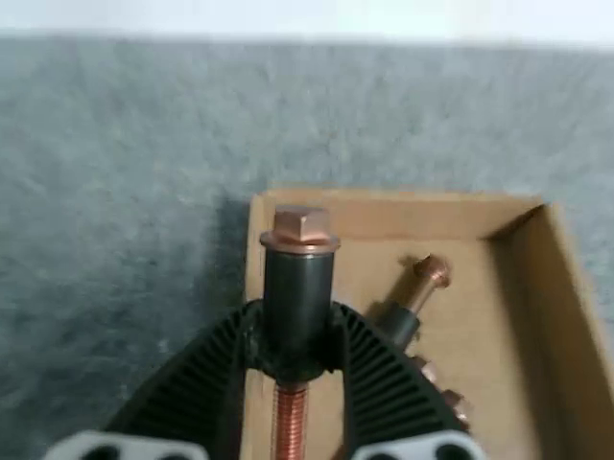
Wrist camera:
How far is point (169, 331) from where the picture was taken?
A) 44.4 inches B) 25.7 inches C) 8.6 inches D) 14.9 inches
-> C
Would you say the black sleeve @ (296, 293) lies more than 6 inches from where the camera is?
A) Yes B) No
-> B
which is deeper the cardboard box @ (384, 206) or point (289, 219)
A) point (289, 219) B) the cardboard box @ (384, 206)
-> B
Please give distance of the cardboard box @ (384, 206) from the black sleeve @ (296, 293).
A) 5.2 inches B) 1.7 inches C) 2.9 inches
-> A
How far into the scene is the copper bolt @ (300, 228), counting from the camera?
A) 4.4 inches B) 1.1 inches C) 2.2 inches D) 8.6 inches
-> A
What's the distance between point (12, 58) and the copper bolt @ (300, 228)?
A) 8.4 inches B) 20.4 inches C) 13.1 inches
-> C
